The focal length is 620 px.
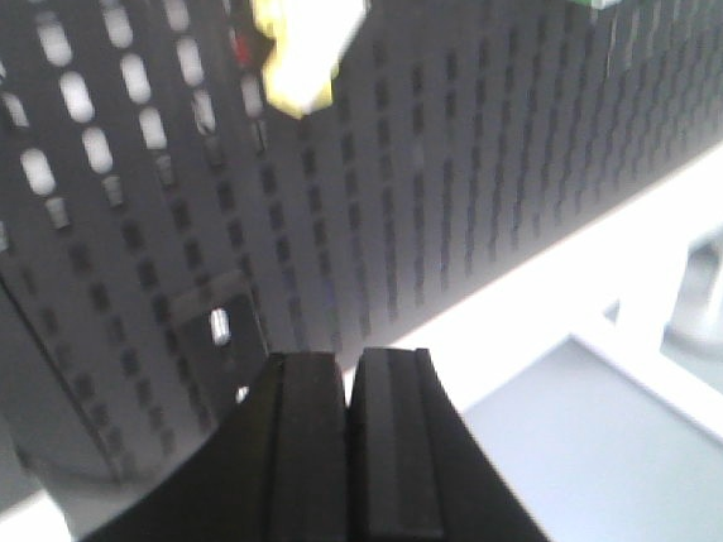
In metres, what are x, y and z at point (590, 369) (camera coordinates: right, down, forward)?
(0.480, 0.206, 1.341)

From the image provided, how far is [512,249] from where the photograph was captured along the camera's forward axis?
323 millimetres

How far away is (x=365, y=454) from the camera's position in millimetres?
83

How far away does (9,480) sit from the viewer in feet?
0.820

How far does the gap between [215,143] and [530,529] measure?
151 mm

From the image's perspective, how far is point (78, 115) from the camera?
0.162 metres

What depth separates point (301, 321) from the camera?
10.10 inches

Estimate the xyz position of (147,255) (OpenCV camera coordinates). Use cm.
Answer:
(-6.8, -0.5, 19.7)

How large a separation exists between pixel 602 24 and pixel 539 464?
1.055 meters

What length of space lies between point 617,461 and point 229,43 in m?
1.198

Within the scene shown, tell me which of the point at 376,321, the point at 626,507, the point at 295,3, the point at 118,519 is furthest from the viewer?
the point at 626,507

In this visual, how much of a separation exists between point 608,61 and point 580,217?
93 mm

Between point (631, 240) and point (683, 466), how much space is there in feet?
3.162

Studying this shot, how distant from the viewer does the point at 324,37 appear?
177 millimetres

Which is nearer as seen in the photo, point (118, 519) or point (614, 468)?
point (118, 519)

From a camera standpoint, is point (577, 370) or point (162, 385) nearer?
point (162, 385)

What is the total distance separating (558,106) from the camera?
280 millimetres

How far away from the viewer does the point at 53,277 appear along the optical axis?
0.183 metres

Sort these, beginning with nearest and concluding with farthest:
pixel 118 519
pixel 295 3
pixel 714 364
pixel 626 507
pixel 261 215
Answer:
pixel 118 519, pixel 295 3, pixel 261 215, pixel 626 507, pixel 714 364

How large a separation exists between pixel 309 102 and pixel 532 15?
0.114m

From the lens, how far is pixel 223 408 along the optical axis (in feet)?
0.824

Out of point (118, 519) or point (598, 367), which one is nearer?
point (118, 519)

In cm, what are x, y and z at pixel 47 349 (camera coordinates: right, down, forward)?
(-9.8, 2.4, 19.4)
